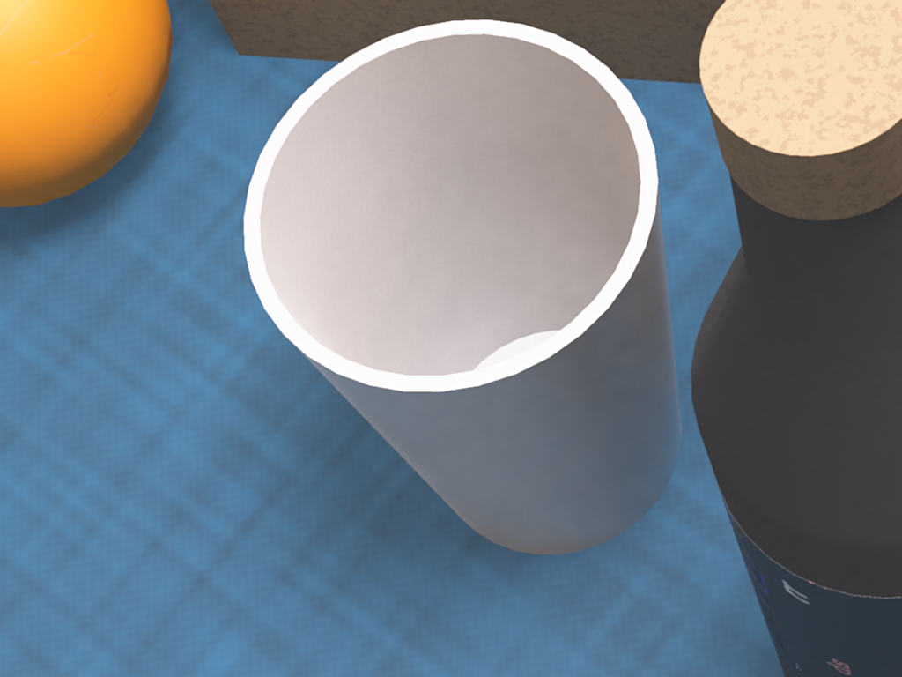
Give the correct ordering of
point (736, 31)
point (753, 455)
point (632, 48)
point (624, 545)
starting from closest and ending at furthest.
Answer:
point (736, 31), point (753, 455), point (624, 545), point (632, 48)

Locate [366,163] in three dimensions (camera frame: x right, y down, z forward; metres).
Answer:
(-0.017, -0.035, 0.537)

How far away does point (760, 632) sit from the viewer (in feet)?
1.846

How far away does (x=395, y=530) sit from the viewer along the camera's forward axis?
592 millimetres

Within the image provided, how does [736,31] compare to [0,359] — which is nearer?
[736,31]

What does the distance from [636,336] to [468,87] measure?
6.2 centimetres

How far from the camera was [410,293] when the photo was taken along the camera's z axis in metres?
0.569

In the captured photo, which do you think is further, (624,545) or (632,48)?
(632,48)

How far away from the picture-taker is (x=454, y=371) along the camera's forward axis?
595 mm

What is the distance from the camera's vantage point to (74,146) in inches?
24.01

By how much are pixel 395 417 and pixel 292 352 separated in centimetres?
11.7

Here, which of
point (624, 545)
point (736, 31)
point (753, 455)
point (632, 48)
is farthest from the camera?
point (632, 48)

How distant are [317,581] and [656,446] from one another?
0.276 ft

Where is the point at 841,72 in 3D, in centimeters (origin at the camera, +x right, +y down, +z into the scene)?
(5.0, -3.4, 34.8)

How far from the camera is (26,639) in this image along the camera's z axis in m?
0.600

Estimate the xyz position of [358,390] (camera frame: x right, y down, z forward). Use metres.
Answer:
(-0.017, 0.010, 0.496)

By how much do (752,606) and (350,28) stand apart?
17.0 cm

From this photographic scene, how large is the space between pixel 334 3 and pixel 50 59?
70 millimetres

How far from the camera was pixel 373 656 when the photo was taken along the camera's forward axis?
0.580 m

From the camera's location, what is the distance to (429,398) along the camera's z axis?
1.598ft

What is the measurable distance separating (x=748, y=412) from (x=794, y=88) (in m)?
0.078

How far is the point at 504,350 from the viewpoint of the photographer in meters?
0.601
